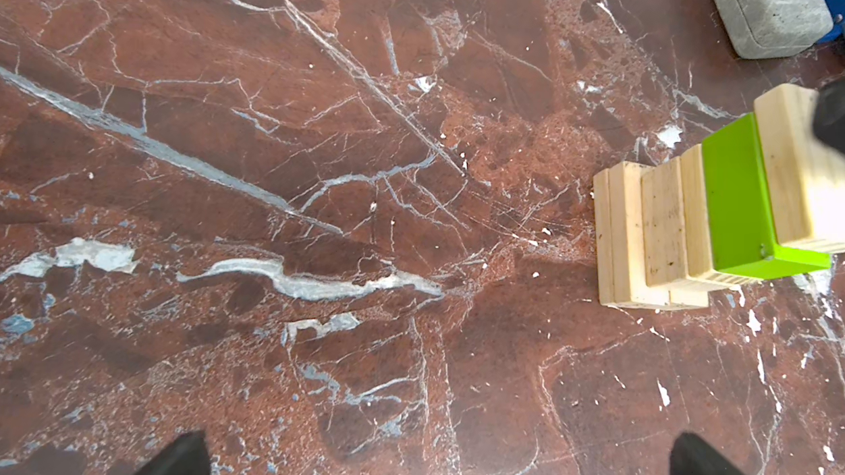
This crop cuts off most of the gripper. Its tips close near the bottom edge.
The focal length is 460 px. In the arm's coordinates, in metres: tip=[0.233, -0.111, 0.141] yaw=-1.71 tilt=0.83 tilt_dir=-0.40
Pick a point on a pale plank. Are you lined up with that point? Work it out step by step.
Pale plank: at (808, 179)
Spot straight below the gripper: (363, 412)
Offset right in the picture ~ 0.147 m
Offset up in the picture ~ 0.080 m
Picture right, in the arm's axes = (cos(yaw), sin(yaw)) = (cos(-1.71), sin(-1.71)) = (-0.139, -0.990)
Picture up, in the arm's axes = (-sin(yaw), cos(yaw)) = (0.990, -0.139)
Move = offset right * picture right + offset up * picture up = 0.147 * (-0.139, -0.990) + 0.080 * (0.990, -0.139) = (0.059, -0.157) m
Goal = tip + move = (0.233, -0.111) + (0.059, -0.157) = (0.292, -0.268) m
Distance to move = sqrt(0.059**2 + (-0.157)**2) = 0.168 m
Lined up (within 0.02 m)? 0.168 >= 0.02, so no
